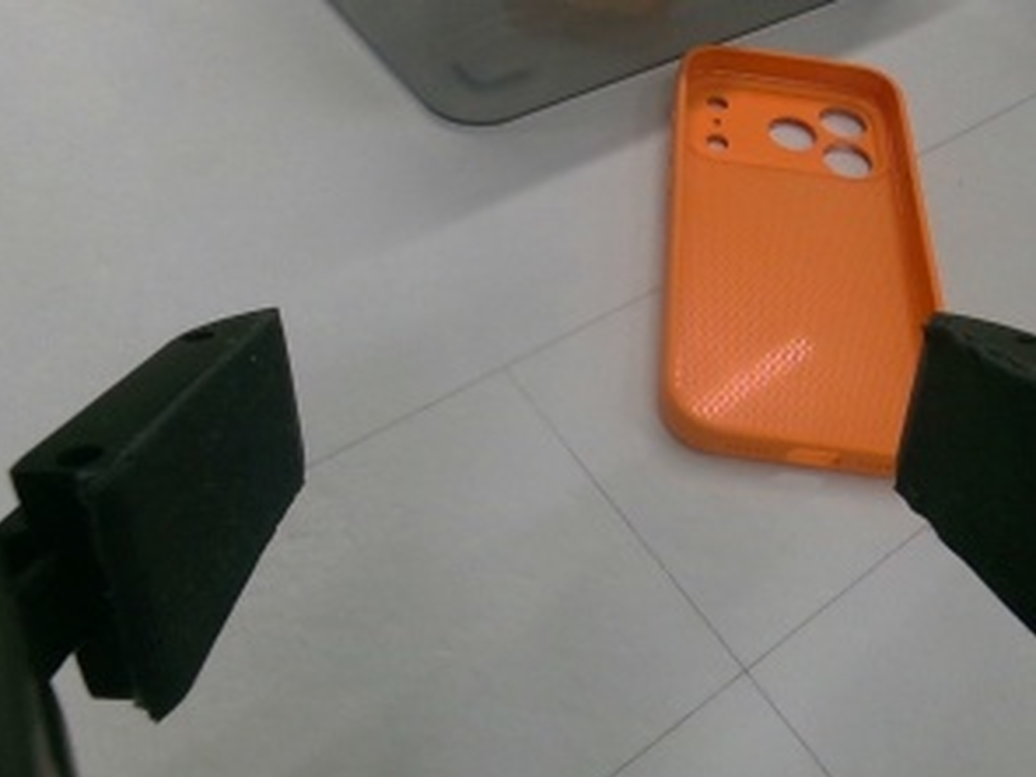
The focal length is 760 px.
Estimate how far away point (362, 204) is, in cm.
22.5
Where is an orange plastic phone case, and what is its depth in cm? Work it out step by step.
Position in the image: (803, 292)
Endpoints: (671, 253), (933, 265)
Size in the image = √((933 − 671)² + (265 − 253)²) = 262 px
True size ≈ 7.7 cm
Depth = focal length × true size ÷ size in the image = 760 × 7.7 ÷ 262 = 22.3 cm
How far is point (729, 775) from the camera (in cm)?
14.8
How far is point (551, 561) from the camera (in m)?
0.17
